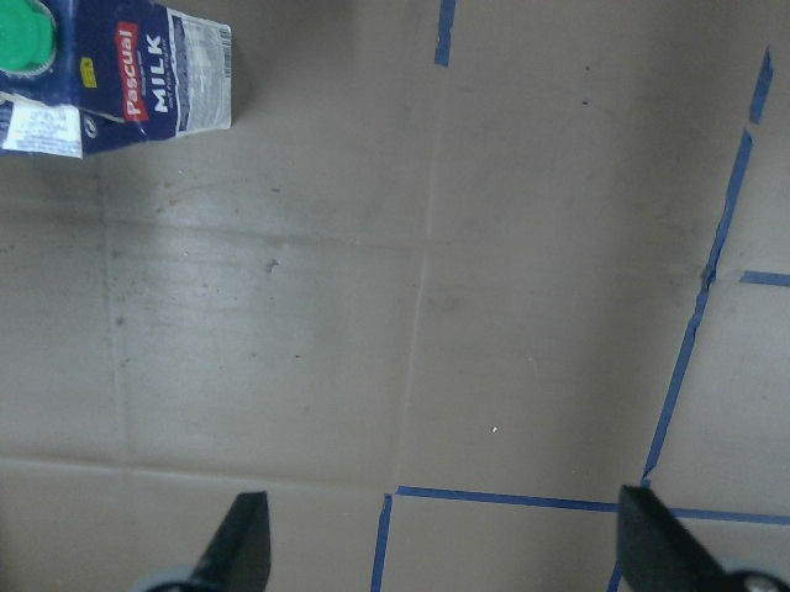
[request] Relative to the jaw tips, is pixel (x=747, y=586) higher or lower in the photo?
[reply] Lower.
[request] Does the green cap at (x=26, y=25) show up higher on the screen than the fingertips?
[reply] Yep.
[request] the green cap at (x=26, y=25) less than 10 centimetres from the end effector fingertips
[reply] Nope.
